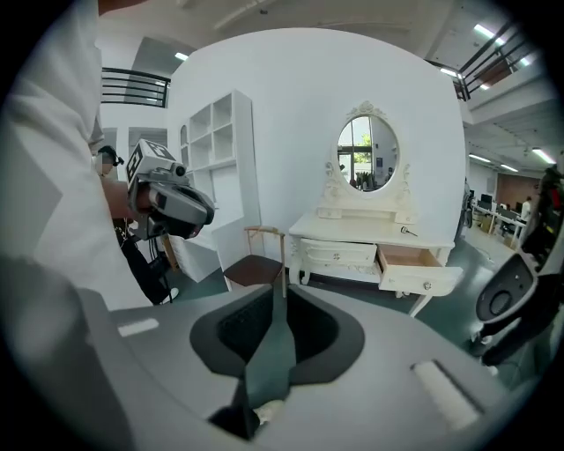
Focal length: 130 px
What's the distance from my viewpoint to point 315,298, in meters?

0.076 meters

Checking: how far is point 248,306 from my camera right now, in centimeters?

7.1 centimeters

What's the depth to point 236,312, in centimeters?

6.2 centimeters

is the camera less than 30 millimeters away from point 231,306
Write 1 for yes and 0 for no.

0

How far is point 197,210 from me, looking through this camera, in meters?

0.143 meters

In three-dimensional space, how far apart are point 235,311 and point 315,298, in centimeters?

4.8 centimeters

